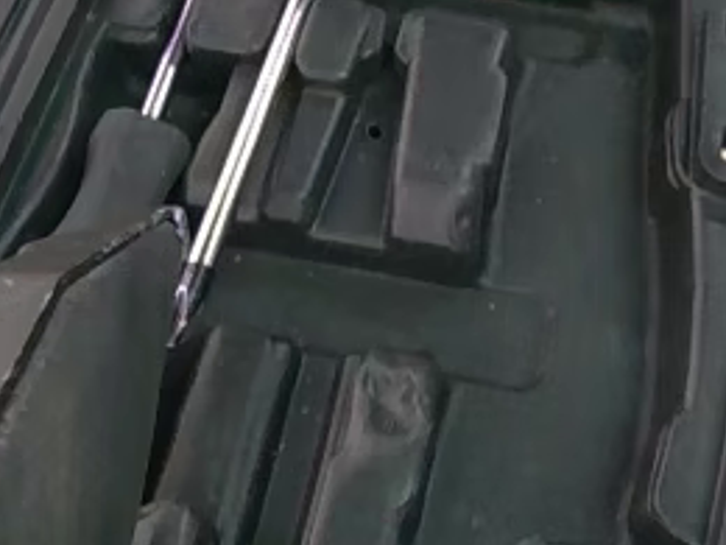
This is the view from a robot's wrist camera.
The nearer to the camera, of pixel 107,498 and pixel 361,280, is pixel 107,498.
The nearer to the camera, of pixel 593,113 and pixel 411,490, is pixel 411,490.
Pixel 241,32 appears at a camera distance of nine inches.
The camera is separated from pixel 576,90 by nine inches.
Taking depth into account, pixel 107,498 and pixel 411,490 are four inches apart.
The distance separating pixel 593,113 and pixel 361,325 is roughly three inches.
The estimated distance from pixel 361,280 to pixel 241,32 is two inches.
